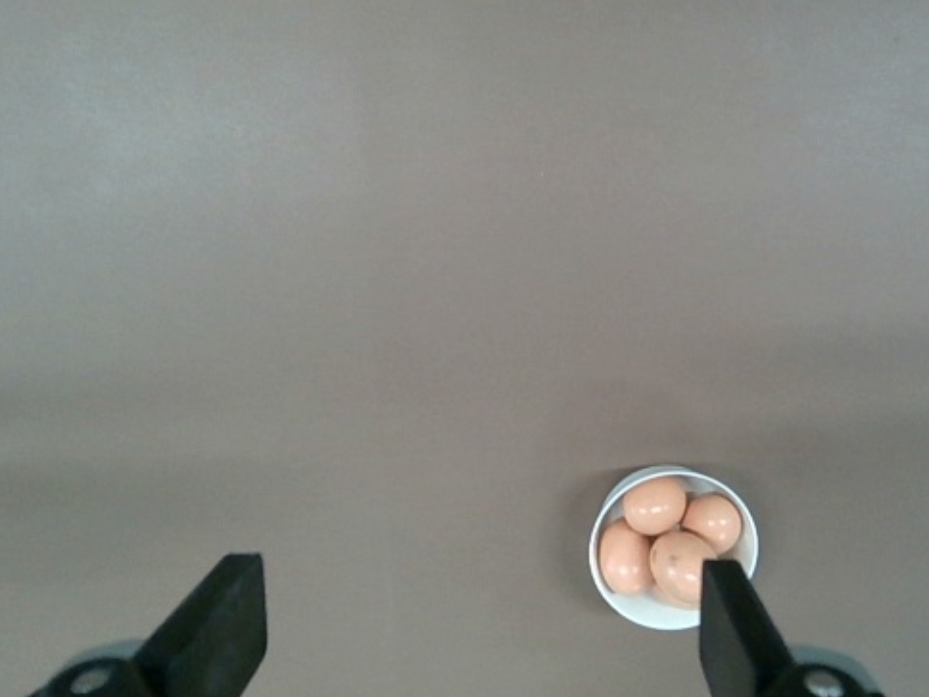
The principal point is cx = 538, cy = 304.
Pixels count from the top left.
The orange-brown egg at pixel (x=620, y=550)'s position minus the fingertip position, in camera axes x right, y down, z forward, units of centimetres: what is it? [6.8, 11.1, 35.3]
